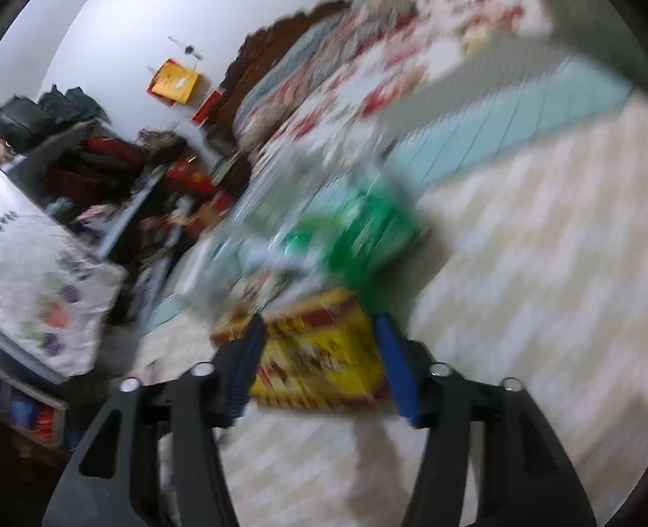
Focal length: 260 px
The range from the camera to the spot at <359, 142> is 237 mm.
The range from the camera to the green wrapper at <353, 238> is 138 mm.
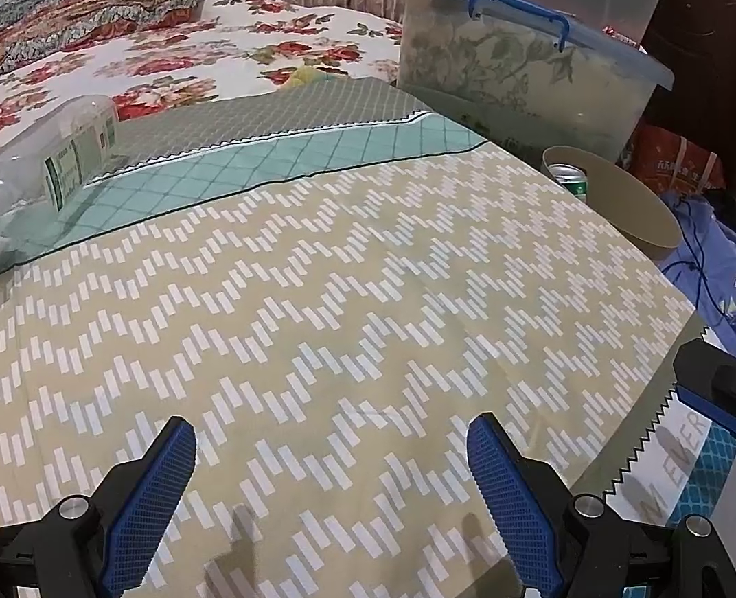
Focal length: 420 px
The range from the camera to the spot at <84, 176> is 255 mm.
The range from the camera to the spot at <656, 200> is 489 mm.
